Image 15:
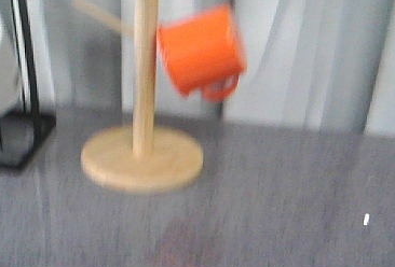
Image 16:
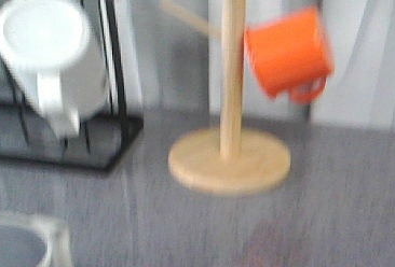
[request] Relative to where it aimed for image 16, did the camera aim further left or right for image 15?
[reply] right
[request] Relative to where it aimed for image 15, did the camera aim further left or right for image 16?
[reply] left
